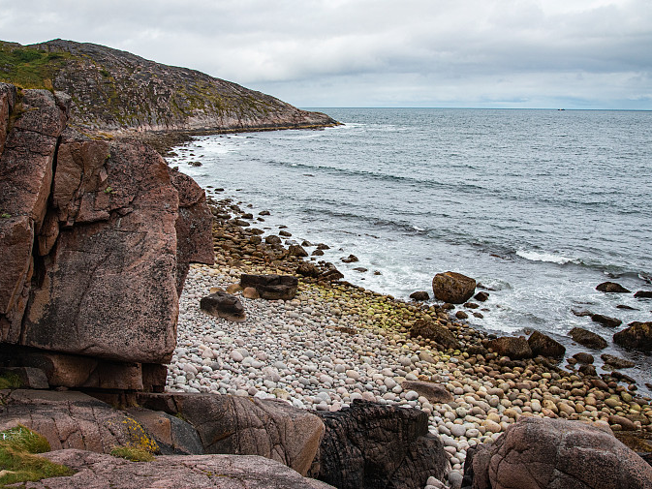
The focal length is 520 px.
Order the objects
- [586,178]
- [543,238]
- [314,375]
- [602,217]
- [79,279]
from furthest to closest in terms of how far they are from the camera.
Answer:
1. [586,178]
2. [602,217]
3. [543,238]
4. [314,375]
5. [79,279]

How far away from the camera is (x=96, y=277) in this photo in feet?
33.4

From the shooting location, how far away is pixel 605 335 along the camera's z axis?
2430cm

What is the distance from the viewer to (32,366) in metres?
9.90

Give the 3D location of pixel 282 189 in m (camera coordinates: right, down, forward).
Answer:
(-4.98, -6.33, 59.82)

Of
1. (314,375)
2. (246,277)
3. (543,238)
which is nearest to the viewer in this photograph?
(314,375)

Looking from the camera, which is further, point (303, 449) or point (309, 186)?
point (309, 186)

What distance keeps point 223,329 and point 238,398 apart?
8988 millimetres

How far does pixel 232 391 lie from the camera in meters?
15.2

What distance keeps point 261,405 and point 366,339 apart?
35.6ft

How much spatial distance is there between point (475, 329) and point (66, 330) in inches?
750

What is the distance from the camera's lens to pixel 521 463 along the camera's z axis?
1044 centimetres

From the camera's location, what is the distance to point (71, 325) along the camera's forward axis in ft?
32.4

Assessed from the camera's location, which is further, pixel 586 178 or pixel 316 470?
pixel 586 178

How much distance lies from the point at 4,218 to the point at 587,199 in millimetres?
58718

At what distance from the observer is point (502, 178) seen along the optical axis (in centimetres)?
7108

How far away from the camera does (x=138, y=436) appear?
29.2ft

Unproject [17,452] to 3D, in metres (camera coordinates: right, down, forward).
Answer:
(-4.05, 2.74, 6.93)

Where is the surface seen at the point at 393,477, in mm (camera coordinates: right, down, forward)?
(1648, 5664, 12613)

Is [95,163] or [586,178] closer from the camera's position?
[95,163]

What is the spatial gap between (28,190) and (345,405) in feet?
35.4

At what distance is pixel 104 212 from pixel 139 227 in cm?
74

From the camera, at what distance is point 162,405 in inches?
427
